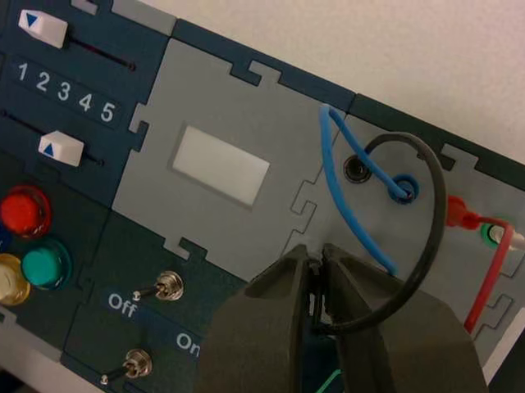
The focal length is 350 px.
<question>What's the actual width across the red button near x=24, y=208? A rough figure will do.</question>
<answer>roughly 3 centimeters</answer>
